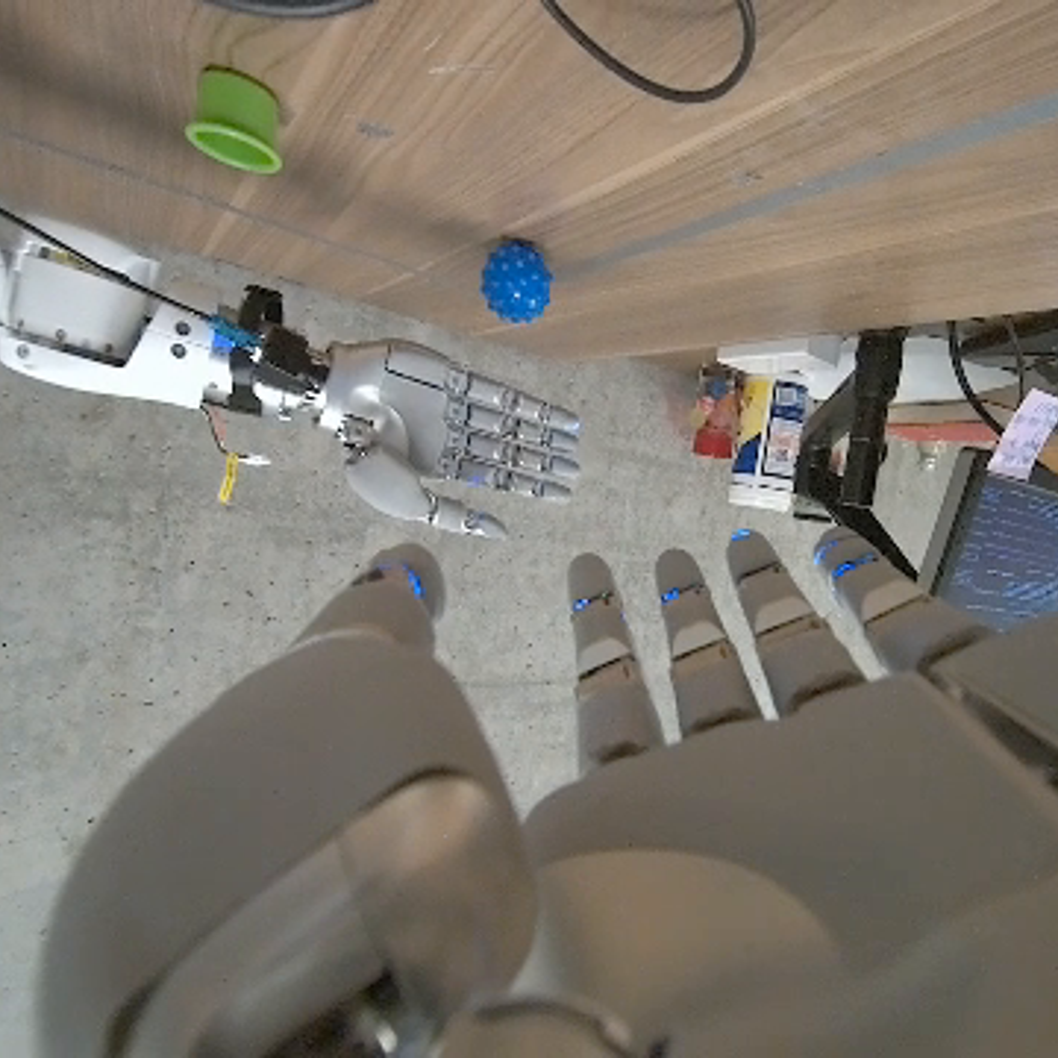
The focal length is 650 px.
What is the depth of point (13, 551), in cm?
71.7
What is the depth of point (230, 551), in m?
0.843
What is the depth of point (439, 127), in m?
0.392
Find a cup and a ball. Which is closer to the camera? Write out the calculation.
Cup: at (239, 119), depth: about 37.1 cm
Ball: at (518, 280), depth: about 54.0 cm
Depths: 37.1 < 54.0
Answer: cup
